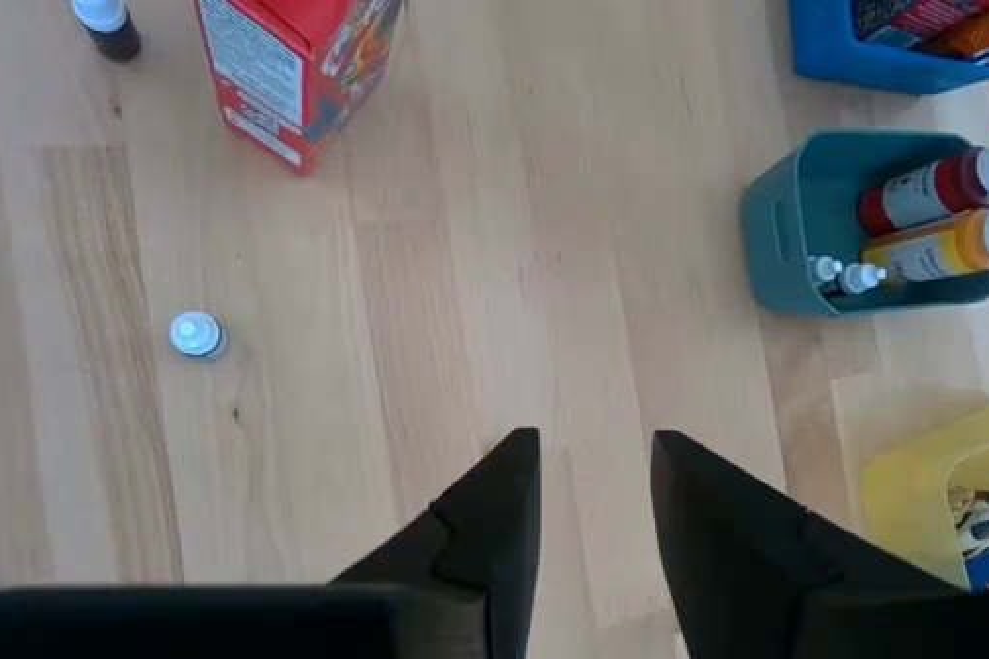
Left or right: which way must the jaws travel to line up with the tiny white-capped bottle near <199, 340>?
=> left
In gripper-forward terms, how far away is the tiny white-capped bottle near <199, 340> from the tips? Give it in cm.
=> 14.3 cm
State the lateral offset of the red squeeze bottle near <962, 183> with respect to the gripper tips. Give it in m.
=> 0.229 m to the right
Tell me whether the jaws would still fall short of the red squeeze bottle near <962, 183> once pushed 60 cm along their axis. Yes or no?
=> no
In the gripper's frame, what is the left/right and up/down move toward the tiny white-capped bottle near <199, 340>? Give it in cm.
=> 14.9 cm to the left, 3.0 cm down
